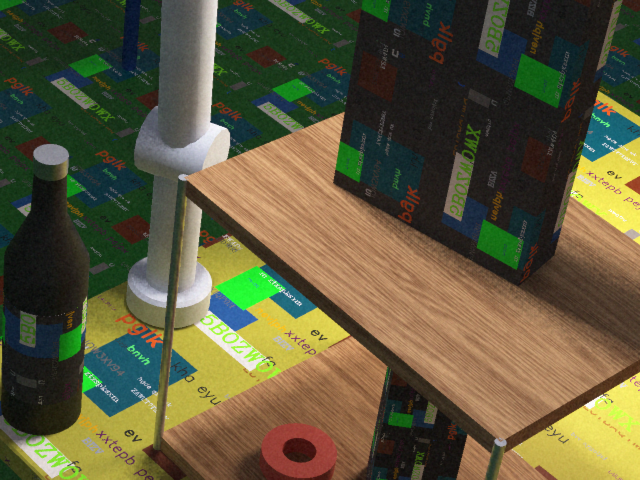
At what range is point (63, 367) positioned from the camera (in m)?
1.637

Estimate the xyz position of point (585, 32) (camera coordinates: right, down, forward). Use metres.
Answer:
(0.191, -0.149, 1.288)

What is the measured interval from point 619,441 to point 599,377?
433mm

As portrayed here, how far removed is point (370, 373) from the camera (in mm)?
1782

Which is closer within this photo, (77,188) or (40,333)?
(40,333)

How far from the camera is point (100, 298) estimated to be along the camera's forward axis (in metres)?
1.844

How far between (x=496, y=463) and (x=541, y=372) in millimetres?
93

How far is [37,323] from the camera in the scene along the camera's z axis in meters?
1.594

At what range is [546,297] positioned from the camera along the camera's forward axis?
1428mm

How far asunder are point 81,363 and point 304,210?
0.312 m

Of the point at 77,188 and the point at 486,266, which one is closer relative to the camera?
the point at 486,266

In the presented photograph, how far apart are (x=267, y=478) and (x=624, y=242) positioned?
0.404 metres

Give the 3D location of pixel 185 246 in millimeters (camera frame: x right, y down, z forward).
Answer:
(-134, 6, 1776)

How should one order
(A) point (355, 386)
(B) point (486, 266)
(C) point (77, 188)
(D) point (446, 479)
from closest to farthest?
(B) point (486, 266)
(D) point (446, 479)
(A) point (355, 386)
(C) point (77, 188)

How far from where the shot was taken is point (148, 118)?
1.709 m

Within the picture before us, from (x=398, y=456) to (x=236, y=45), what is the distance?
2034 millimetres

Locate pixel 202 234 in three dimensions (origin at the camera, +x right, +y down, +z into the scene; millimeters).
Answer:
(-200, -9, 3040)

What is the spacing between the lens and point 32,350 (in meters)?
1.615

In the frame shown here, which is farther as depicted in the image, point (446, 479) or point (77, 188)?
point (77, 188)

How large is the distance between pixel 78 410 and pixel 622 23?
2.324 meters

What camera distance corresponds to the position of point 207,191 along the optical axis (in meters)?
1.480

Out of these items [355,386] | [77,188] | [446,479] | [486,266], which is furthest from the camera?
[77,188]

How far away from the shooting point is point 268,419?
171.3 cm
